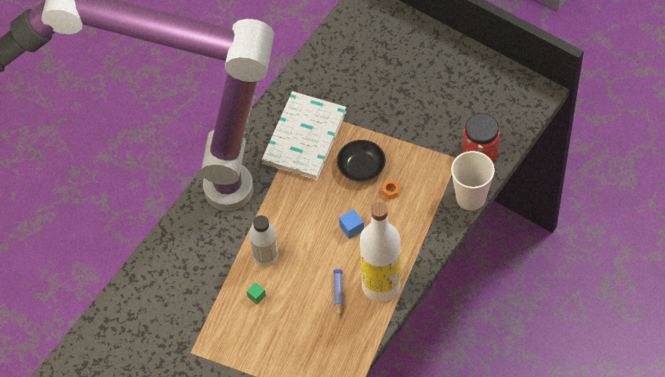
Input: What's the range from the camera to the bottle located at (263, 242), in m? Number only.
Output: 3.46
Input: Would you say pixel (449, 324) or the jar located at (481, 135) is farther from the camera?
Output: pixel (449, 324)
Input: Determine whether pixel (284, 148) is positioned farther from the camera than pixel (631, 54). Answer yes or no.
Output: No.
